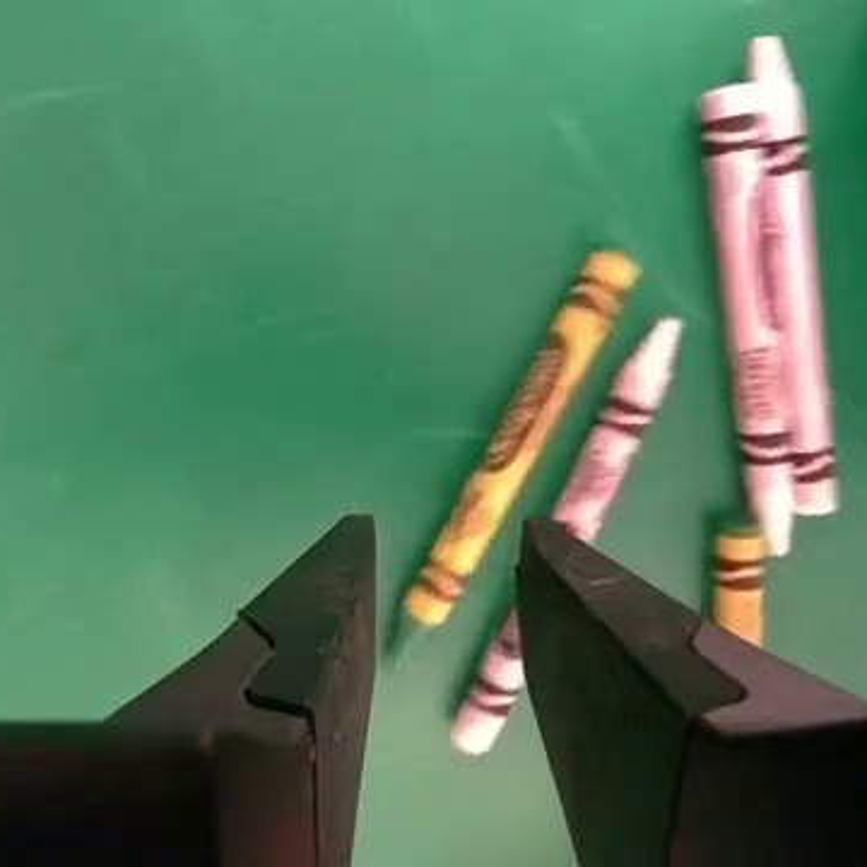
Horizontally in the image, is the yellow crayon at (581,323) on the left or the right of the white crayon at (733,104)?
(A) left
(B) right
(A) left
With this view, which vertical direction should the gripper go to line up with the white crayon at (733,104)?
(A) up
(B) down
(A) up
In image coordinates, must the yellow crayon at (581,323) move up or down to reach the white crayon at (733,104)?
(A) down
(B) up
(B) up
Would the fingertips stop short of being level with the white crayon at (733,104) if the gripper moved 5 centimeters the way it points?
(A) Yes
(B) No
(A) Yes
